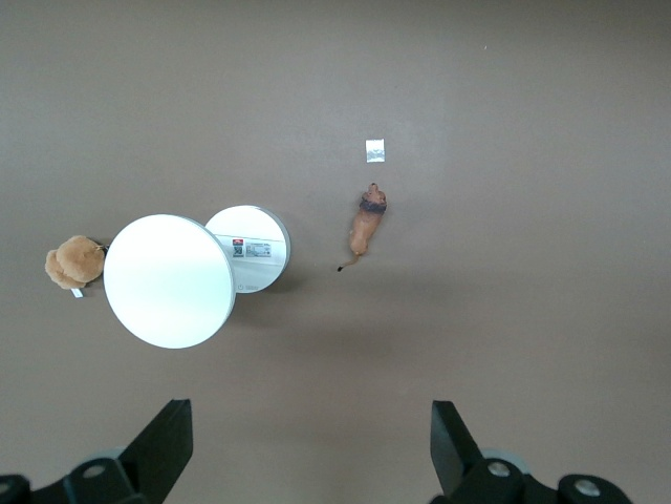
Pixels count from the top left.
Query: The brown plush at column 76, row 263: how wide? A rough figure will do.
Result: 8 centimeters.
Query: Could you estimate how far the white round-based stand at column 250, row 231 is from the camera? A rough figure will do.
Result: 54 centimeters.
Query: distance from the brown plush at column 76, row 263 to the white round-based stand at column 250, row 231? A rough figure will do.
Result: 24 centimeters.
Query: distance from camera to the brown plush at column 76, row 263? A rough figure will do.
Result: 54 centimeters.
